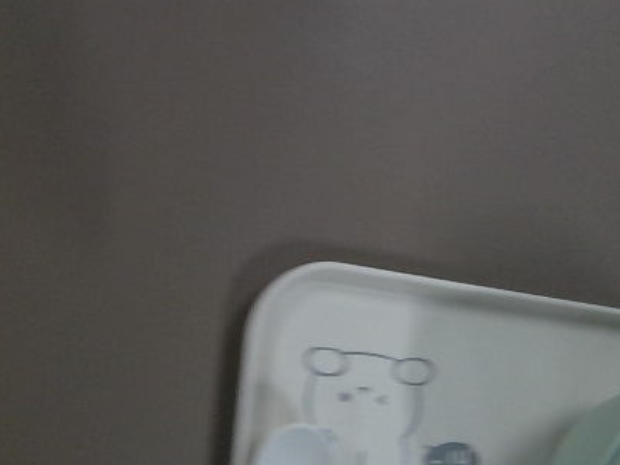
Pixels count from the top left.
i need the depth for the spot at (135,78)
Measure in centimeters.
About 27.2 cm.
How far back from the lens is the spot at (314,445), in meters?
The spot at (314,445) sits about 0.276 m away.
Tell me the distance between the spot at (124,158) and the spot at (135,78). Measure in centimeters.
Around 3.1 cm.
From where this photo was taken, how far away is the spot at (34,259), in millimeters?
It's about 258 mm away.
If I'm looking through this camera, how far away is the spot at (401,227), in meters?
0.313 m or so.
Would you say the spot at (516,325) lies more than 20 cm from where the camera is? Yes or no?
yes
